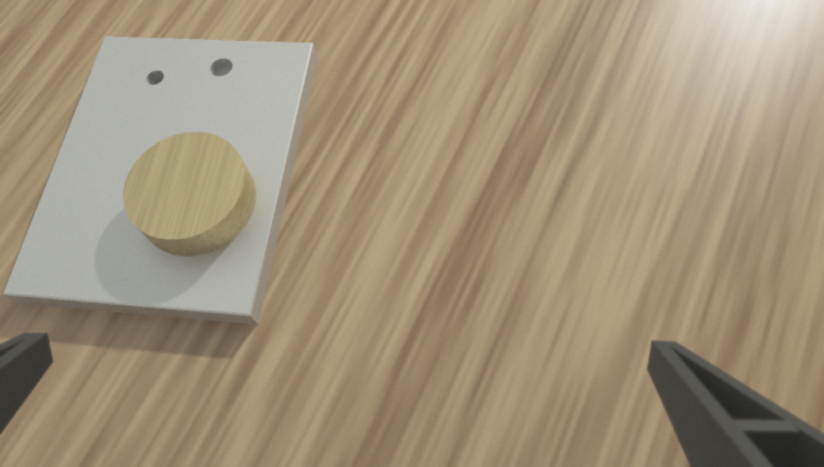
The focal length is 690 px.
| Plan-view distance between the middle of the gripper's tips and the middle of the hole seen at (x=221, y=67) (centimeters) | 15 |
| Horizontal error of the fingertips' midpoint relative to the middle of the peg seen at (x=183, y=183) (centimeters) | 10 |
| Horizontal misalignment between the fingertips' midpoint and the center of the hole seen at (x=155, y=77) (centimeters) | 16 |
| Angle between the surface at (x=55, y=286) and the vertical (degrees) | 90 |
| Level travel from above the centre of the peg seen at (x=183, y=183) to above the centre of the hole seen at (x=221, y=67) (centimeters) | 5 |
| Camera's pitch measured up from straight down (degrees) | 27 |
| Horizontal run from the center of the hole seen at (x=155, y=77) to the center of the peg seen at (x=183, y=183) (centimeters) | 6 |
